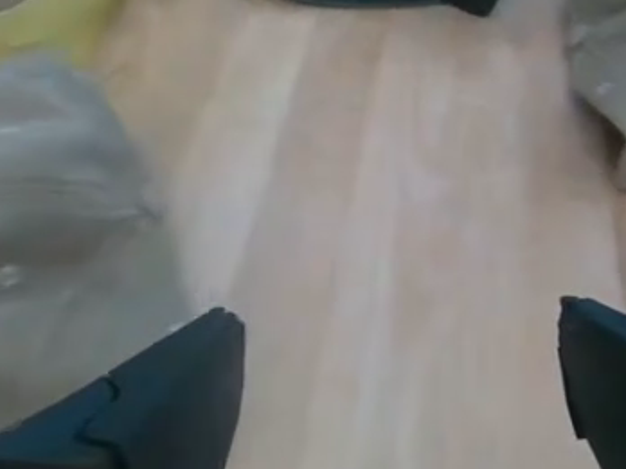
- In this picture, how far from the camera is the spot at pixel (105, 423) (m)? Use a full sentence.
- In this image, the depth of the spot at pixel (105, 423) is roughly 0.065 metres.
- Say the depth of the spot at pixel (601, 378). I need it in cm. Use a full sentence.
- From where the picture was taken, the spot at pixel (601, 378) is about 8.9 centimetres away.
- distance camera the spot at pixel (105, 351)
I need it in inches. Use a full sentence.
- The spot at pixel (105, 351) appears at a camera distance of 8.0 inches.
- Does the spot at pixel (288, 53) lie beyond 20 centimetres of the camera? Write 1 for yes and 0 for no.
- 1
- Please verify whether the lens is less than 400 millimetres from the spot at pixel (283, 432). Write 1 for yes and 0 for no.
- 1
